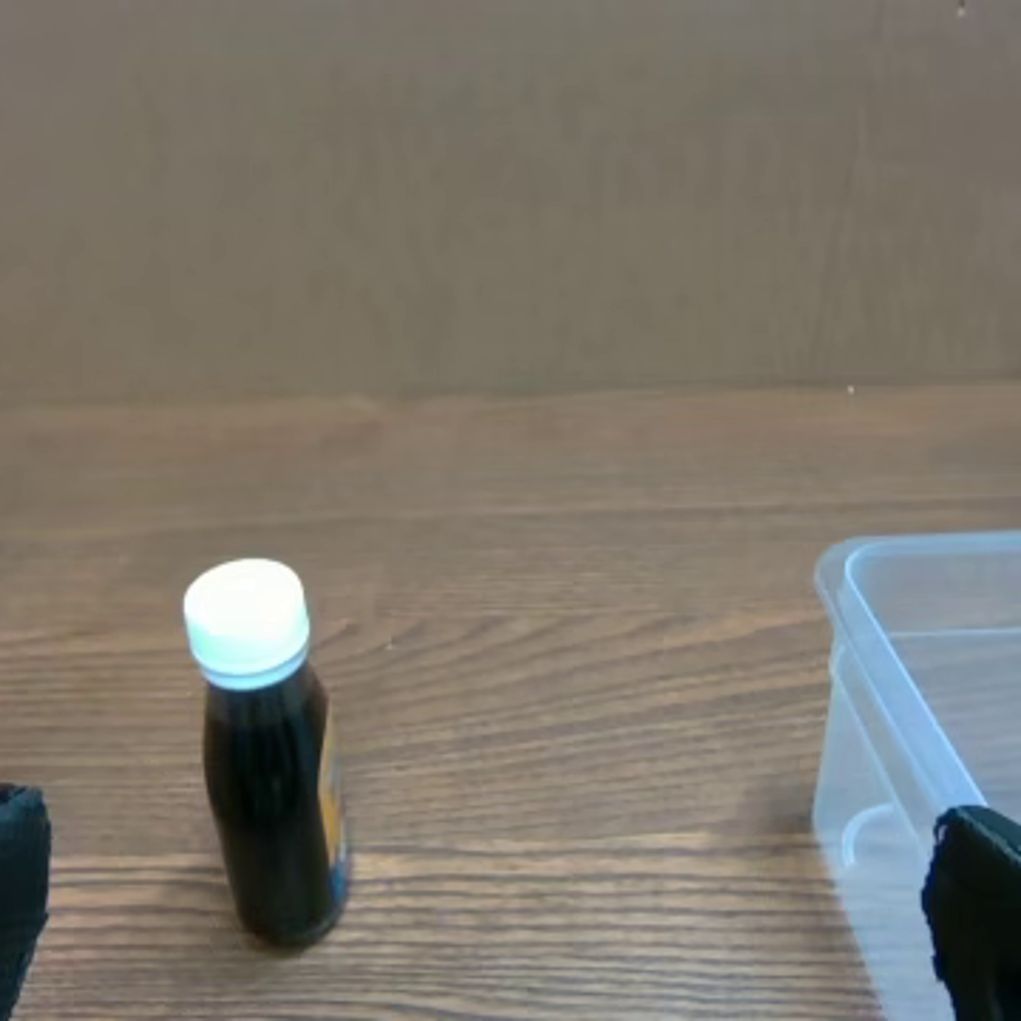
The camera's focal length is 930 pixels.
> Is the dark brown bottle narrow enough for gripper fingers that max out at 1cm? (Y/N)
N
> camera fixed. does the dark brown bottle move left or right to get centred horizontally?
right
